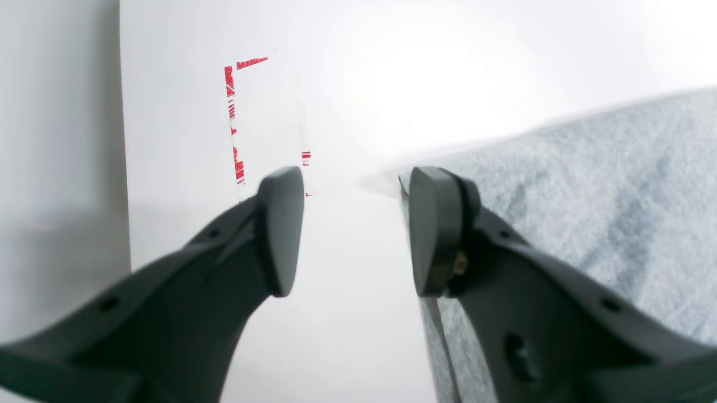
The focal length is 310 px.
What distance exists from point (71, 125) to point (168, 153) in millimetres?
177

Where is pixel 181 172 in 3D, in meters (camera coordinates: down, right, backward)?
(-0.035, -0.196, -0.325)

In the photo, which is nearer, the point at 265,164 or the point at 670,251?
the point at 670,251

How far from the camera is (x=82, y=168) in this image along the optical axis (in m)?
0.390

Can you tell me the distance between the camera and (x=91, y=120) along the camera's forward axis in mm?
405

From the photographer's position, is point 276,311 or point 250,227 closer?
point 250,227

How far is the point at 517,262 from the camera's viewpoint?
70 millimetres

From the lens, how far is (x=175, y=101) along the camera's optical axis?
0.339 m

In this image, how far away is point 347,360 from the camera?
0.264 metres

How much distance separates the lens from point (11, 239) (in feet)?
1.046

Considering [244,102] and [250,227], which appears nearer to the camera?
[250,227]

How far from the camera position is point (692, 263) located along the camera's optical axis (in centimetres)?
20.5

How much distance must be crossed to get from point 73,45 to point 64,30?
0.064ft

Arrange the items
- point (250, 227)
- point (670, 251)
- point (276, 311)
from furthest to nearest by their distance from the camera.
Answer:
point (276, 311) → point (670, 251) → point (250, 227)

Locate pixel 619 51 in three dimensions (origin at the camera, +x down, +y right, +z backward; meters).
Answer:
(-0.118, 0.196, -0.230)

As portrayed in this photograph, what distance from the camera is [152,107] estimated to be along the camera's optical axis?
346 mm

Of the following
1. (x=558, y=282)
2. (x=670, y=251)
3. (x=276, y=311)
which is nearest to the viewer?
(x=558, y=282)

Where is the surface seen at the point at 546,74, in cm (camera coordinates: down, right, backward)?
(-10.5, 14.7, -24.4)

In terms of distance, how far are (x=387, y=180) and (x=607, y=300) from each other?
220mm

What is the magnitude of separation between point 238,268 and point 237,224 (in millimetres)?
12

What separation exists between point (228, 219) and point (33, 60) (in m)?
0.488

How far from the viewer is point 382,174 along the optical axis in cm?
27.4

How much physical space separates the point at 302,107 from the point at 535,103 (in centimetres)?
20.8
